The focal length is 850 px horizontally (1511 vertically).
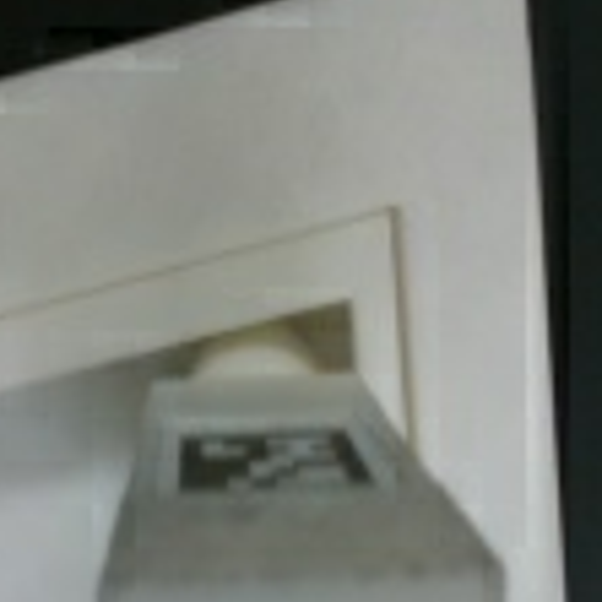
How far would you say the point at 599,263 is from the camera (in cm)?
16.1

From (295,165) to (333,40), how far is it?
0.01 m

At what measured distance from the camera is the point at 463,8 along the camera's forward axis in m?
0.13

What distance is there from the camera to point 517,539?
13.4 centimetres

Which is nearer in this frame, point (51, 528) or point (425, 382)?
point (425, 382)

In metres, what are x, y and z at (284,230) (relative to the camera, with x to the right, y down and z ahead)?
(-0.002, -0.006, 0.131)

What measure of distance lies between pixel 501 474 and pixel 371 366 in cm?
2.2

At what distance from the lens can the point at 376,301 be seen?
13.2cm

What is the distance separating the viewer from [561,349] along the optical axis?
0.16 m

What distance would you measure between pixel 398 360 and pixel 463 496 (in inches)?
0.61

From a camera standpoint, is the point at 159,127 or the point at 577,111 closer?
the point at 159,127

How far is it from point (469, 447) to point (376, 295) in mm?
19

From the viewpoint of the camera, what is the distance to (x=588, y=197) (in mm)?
160

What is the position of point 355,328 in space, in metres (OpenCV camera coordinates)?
(0.008, 0.002, 0.132)

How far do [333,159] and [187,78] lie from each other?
0.02 meters

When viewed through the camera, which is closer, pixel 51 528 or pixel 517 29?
pixel 517 29

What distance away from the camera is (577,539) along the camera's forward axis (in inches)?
6.46

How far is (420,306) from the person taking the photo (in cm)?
13.2

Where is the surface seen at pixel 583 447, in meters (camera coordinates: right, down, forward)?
(0.052, 0.015, 0.163)

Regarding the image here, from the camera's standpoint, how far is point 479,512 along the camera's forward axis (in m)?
0.13

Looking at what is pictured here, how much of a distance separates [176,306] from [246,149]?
1.7cm
